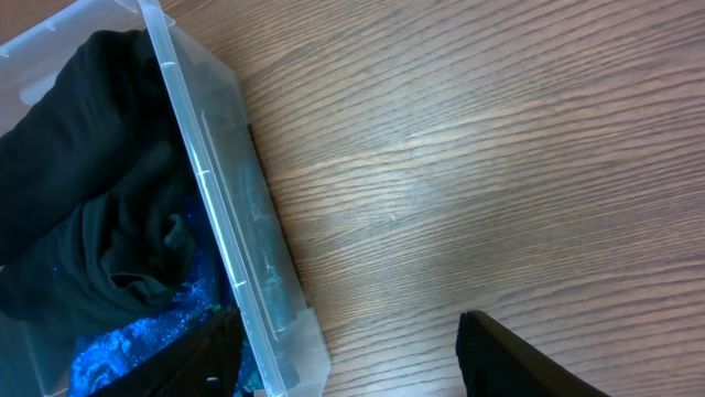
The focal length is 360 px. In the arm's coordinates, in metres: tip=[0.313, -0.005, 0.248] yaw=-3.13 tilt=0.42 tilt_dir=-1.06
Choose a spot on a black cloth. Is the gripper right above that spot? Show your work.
Black cloth: pixel (96, 176)
Going straight down, the gripper lands at: (406, 217)
Error right in the picture ≈ -0.220 m
Error up in the picture ≈ 0.039 m
Picture right, in the arm's axes = (cos(yaw), sin(yaw)) = (cos(-3.13), sin(-3.13)) = (-1.000, -0.012)
Picture up, in the arm's axes = (-sin(yaw), cos(yaw)) = (0.012, -1.000)
Move = error right × picture right + error up × picture up = -0.220 × (-1.000, -0.012) + 0.039 × (0.012, -1.000) = (0.220, -0.036) m
Target = tip + move = (0.313, -0.005) + (0.220, -0.036) = (0.533, -0.041) m
Length of the move = √(0.220² + (-0.036)²) = 0.223 m
Lined up (within 0.02 m)? 0.223 ≥ 0.02, so no
